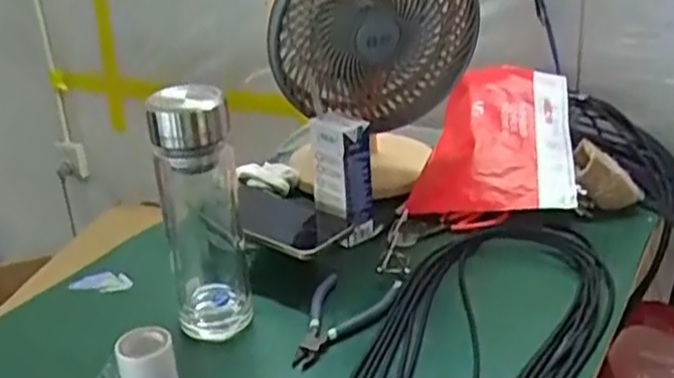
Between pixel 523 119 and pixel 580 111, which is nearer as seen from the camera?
pixel 523 119

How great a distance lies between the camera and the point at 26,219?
6.203ft

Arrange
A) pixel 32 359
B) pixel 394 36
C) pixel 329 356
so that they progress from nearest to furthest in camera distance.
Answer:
pixel 329 356, pixel 32 359, pixel 394 36

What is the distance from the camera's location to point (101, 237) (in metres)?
1.802

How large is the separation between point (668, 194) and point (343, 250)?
1.209 feet

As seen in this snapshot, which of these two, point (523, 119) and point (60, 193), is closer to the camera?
point (523, 119)

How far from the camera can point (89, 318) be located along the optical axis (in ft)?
2.349

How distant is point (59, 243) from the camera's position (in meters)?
1.868

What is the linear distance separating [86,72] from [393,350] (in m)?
1.348

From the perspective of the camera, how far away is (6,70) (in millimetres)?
1751

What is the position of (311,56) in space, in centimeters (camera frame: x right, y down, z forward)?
(-2.7, -14.1, 76.9)

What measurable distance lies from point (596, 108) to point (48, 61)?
1291 mm

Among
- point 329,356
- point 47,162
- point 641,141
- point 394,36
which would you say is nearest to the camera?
point 329,356

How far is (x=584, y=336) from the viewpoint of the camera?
59.7 centimetres

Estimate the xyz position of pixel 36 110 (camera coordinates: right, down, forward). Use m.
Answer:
(-0.730, -0.192, 1.759)

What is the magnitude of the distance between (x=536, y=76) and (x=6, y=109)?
137.3 cm

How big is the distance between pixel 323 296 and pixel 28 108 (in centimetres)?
137.0

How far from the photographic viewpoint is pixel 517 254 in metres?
0.719

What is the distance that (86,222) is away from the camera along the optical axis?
180.3 centimetres

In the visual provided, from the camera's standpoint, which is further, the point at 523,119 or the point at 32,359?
the point at 523,119

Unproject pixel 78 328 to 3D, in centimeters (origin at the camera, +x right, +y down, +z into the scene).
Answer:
(-25.4, 13.7, 71.3)

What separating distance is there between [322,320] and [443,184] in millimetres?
239

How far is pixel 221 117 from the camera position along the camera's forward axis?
0.586 m
